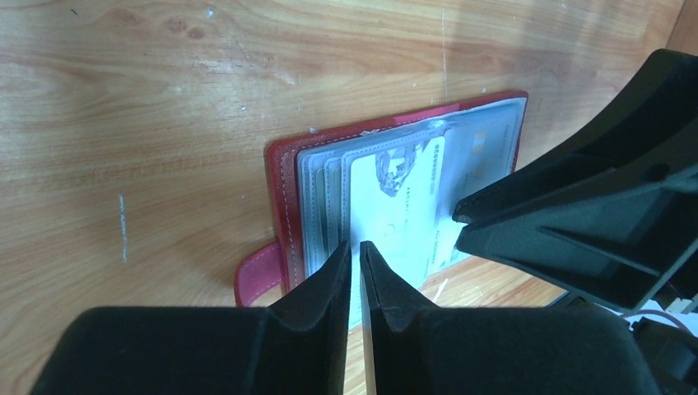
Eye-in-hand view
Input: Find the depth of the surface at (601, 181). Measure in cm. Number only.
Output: 14.5
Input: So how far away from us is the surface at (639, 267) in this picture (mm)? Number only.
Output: 148
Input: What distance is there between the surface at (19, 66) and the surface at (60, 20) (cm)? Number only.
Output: 1.4
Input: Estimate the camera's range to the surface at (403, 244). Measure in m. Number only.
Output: 0.180
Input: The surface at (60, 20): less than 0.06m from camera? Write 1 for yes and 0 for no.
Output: 0
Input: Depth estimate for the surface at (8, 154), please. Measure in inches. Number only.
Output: 3.4
